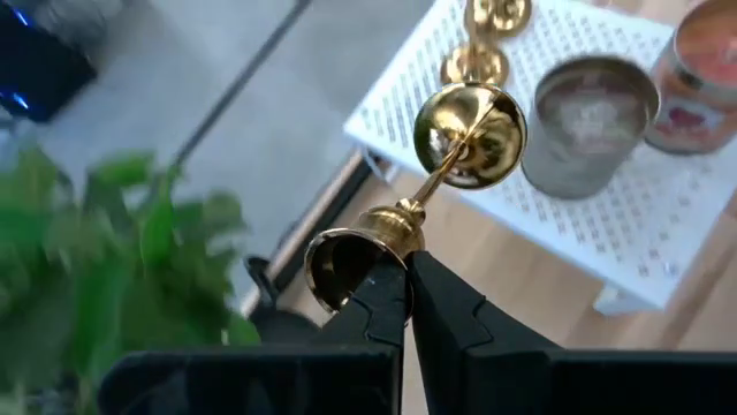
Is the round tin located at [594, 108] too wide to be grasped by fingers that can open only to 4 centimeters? yep
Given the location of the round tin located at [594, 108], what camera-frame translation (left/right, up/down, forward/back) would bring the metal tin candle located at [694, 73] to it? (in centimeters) 4.6 centimeters left, 1.5 centimeters down and 2.8 centimeters forward
